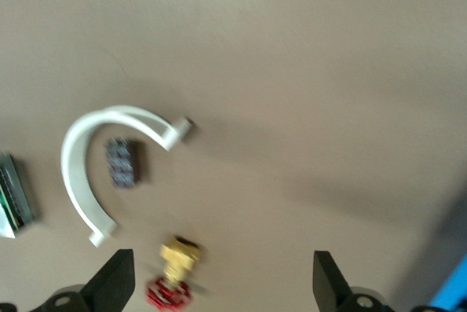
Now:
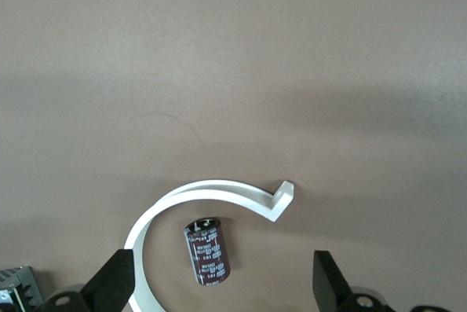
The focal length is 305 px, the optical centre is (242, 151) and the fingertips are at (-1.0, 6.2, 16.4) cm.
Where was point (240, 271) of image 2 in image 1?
[152, 186]
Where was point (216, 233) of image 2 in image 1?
[127, 151]
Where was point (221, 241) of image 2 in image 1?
[133, 158]
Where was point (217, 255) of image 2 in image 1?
[129, 168]
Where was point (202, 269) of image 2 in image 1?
[118, 177]
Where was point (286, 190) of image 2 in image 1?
[179, 127]
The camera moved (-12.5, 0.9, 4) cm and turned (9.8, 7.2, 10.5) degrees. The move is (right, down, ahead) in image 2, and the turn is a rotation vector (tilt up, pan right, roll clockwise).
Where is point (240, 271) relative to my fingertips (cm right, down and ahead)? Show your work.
Match in image 1: (152, 186)
Lens distortion: small
Without the rotation = (152, 186) rotated by (-9.8, -7.2, -10.5) degrees = (118, 264)
Shift in x = 118 - 240 = -122 px
Pixels from centre = 118 - 242 = -124 px
Depth = (focal length * move right - pixels from centre * move ahead) / shift = (305 * (-12.5) - (-124) * 4) / (-122) = (-3812.5 - (-496)) / (-122) = -3316.5 / (-122) = 27.2 cm
Right of the camera = (x - centre x) * depth / focal length = (240 - 242) * 27.2 / 305 = -0.2 cm
Down from the camera = (y - centre y) * depth / focal length = (271 - 151) * 27.2 / 305 = 10.7 cm
Offset = (right, down, depth) - fingertips = (-0.2, 10.7, 27.2) - (-1.0, 6.2, 16.4) = (0.8, 4.5, 10.8) cm
Between the fingers? no
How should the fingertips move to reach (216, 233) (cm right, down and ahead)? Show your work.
Match in image 1: (127, 151)
Lens distortion: small
Without the rotation = (127, 151) rotated by (-9.8, -7.2, -10.5) degrees = (85, 232)
Shift in x = 85 - 216 = -131 px
Pixels from centre = 85 - 242 = -157 px
Depth = (focal length * move right - pixels from centre * move ahead) / shift = (305 * (-12.5) - (-157) * 4) / (-131) = (-3812.5 - (-628)) / (-131) = -3184.5 / (-131) = 24.3 cm
Right of the camera = (x - centre x) * depth / focal length = (216 - 242) * 24.3 / 305 = -2.1 cm
Down from the camera = (y - centre y) * depth / focal length = (233 - 151) * 24.3 / 305 = 6.5 cm
Offset = (right, down, depth) - fingertips = (-2.1, 6.5, 24.3) - (-1.0, 6.2, 16.4) = (-1.1, 0.3, 7.9) cm
Between the fingers? no
